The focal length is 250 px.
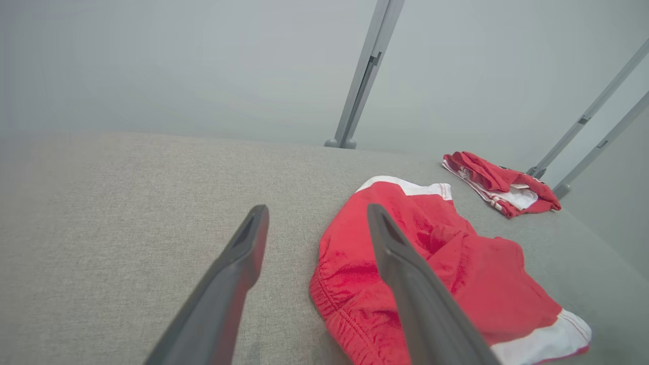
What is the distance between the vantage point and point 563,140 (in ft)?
3.426

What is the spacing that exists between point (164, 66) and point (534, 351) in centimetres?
77.0

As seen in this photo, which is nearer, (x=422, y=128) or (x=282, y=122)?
(x=282, y=122)

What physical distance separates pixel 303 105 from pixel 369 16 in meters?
0.262

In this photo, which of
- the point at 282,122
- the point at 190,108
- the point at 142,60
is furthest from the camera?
the point at 282,122

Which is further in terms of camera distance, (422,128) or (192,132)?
(422,128)

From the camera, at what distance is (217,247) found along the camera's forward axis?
242mm

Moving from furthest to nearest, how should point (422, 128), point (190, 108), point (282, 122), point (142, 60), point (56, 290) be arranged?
point (422, 128)
point (282, 122)
point (190, 108)
point (142, 60)
point (56, 290)

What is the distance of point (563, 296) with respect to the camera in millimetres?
313

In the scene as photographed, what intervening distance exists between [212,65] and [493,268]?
25.59 inches

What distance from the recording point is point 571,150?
1.037 m

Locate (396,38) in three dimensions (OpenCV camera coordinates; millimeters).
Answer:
(190, -402, 636)

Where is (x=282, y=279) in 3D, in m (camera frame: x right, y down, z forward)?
(-0.039, 0.081, 0.233)

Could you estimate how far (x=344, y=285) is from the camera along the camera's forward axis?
0.214m

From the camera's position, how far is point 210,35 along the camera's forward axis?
1.711 ft

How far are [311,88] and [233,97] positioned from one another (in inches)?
7.94

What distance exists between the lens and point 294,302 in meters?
0.219

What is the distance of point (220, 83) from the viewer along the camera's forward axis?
591mm

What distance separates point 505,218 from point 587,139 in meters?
1.018

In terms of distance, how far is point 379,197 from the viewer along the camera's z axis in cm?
31.1

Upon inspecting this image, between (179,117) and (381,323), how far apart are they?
2.167ft

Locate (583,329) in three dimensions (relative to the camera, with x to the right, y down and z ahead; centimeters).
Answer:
(29.9, 15.8, 26.6)

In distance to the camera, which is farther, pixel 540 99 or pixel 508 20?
pixel 540 99
